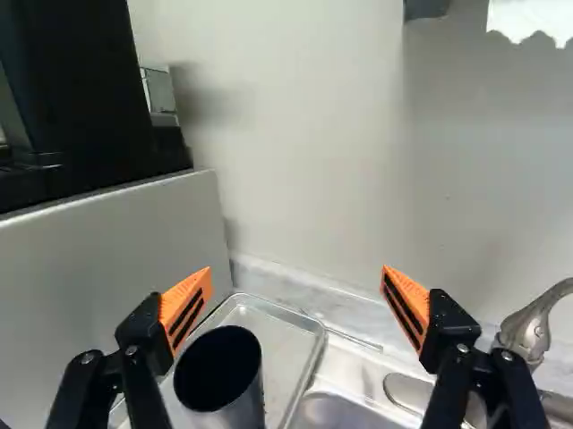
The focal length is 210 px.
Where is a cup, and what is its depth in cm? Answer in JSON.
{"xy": [218, 377], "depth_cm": 27.1}
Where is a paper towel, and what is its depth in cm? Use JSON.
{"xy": [516, 18], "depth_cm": 22.0}
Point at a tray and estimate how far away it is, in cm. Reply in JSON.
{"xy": [291, 337], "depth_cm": 43.8}
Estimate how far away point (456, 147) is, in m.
0.289
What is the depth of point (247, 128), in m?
0.411
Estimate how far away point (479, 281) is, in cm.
34.0
